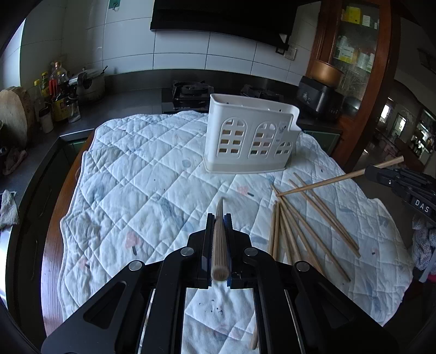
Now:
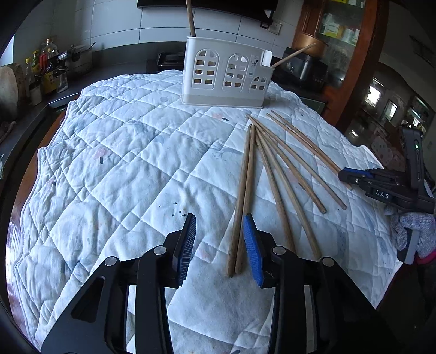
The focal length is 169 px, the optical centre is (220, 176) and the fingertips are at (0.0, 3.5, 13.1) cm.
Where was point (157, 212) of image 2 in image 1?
[198, 309]
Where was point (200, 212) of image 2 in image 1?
[232, 307]
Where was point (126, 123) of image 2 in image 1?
[150, 198]
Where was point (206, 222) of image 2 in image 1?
[237, 314]
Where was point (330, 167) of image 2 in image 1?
[343, 238]
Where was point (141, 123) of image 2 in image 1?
[167, 203]
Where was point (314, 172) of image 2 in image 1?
[327, 250]
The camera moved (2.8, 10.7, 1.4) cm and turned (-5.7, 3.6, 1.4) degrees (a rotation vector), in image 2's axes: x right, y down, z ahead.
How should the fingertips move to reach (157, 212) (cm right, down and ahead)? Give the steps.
Match in image 1: (198, 309)
Lens distortion: too large to triangulate
Depth ≈ 15.3 cm
Right of the camera ≈ -6.0 cm
Down from the camera ≈ 3.5 cm
Offset = (right, down, depth) - fingertips = (-6.0, 3.5, 15.3) - (0.0, 3.5, 13.1) = (-6.0, 0.0, 2.2) cm
Between the fingers? no
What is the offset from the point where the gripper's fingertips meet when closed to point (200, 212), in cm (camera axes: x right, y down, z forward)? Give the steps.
Match in image 1: (232, 307)
Lens distortion: too large to triangulate
Depth ≈ 16.1 cm
Right of the camera ≈ -1.9 cm
Down from the camera ≈ 3.6 cm
Offset = (right, down, depth) - fingertips = (-1.9, 3.6, 16.1) - (0.0, 3.5, 13.1) = (-1.9, 0.1, 3.0) cm
Between the fingers? no
